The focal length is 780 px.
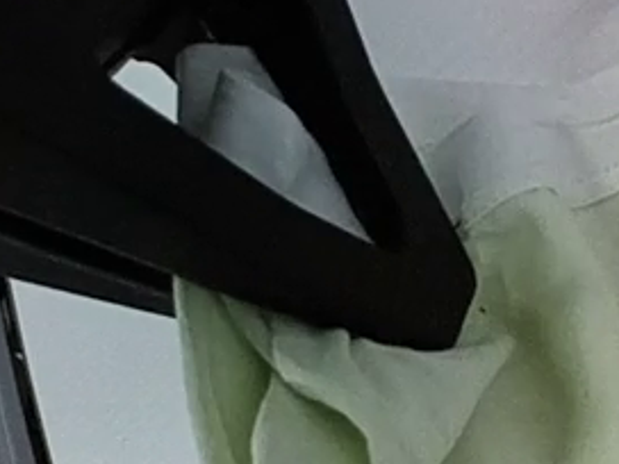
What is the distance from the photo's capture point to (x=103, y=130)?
73mm

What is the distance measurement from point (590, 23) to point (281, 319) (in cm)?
8.8

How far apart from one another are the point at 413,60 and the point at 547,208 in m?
0.05

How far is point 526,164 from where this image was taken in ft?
0.44

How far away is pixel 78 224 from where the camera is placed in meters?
0.08

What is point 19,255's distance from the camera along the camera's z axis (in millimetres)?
93

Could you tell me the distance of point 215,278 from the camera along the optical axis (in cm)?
8.7

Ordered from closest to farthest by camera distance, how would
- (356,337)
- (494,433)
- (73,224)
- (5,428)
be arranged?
(73,224) → (356,337) → (494,433) → (5,428)

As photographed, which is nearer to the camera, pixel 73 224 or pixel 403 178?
pixel 73 224

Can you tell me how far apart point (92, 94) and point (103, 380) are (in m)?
0.15

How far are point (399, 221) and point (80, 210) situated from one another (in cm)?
4.4

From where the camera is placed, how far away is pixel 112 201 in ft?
0.25

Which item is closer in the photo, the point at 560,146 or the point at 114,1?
the point at 114,1

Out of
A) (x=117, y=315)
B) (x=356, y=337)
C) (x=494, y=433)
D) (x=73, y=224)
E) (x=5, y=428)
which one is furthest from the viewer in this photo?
(x=5, y=428)

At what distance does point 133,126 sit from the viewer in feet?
0.25

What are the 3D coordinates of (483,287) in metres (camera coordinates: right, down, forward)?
(0.030, 0.009, 0.131)

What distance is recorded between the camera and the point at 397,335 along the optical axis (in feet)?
0.33

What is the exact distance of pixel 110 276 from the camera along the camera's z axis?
3.73 inches

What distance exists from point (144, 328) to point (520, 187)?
0.11 meters

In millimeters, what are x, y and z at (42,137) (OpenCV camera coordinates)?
(-24, -9, 68)

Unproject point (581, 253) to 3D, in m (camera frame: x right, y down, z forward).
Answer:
(0.043, 0.004, 0.120)
